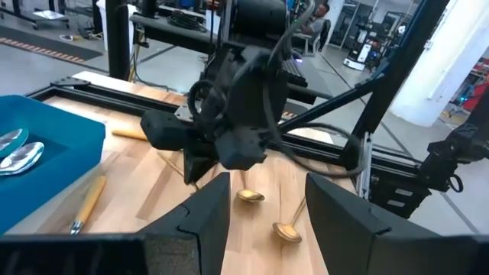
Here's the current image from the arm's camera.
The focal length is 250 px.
1. Which direction and how far sideways to align the fingertips with the gold spoon at pixel (284, 229)?
right by 4.8cm
2. For a straight-on approach to the orange handle at pixel (97, 186), what lateral and vertical repositioning does the gripper need first?
left by 24.0cm, down by 14.1cm
3. On the wrist camera, does the arm need to shift up or down to be pointed dead at the gold spoon at pixel (284, 229)?
down
